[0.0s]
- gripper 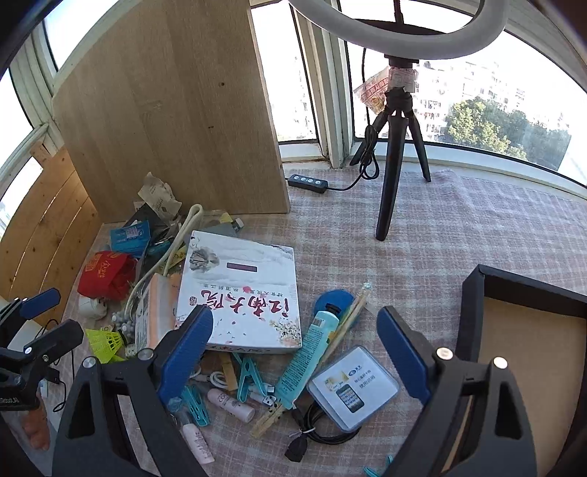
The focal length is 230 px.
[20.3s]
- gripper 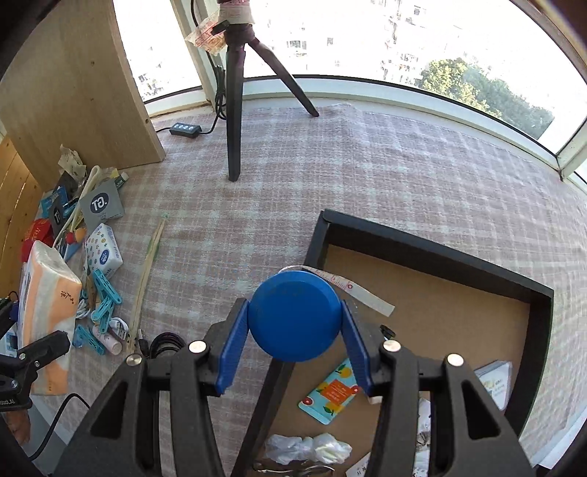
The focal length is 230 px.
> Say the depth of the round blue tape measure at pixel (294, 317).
10.6 cm
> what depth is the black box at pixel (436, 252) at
17.8 cm
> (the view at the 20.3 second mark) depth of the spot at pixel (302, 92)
25.5 cm
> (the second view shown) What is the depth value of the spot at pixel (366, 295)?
21.5 cm
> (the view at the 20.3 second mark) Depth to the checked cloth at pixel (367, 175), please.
26.4 cm
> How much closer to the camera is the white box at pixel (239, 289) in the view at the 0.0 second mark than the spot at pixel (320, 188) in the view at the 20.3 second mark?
5.0 cm
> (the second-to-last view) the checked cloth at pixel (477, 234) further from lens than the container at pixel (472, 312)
Yes
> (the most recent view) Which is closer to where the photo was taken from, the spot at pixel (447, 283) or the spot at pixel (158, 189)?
The spot at pixel (447, 283)
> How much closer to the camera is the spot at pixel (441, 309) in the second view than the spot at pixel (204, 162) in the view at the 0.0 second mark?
10.0 cm
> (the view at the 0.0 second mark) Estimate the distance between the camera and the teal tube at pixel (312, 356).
19.0 cm
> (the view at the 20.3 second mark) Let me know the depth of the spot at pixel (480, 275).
17.5 cm
